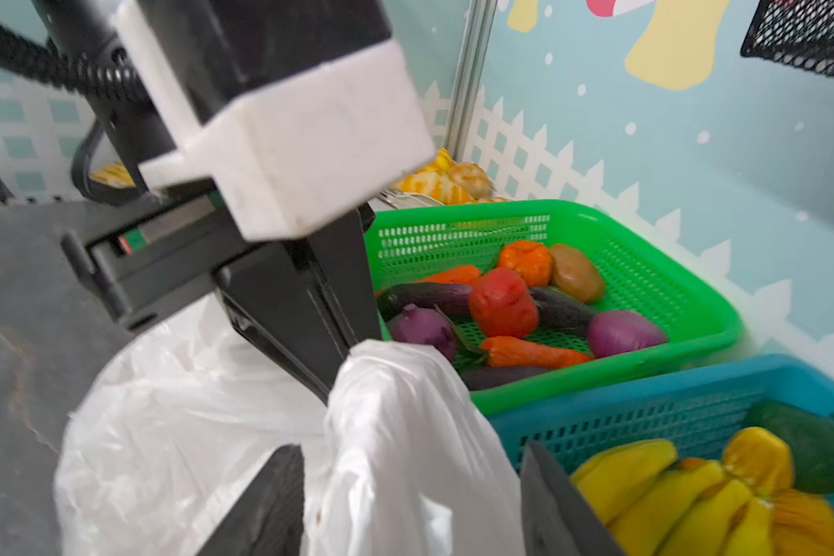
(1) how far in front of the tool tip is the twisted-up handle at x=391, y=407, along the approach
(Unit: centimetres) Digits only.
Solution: 2.0
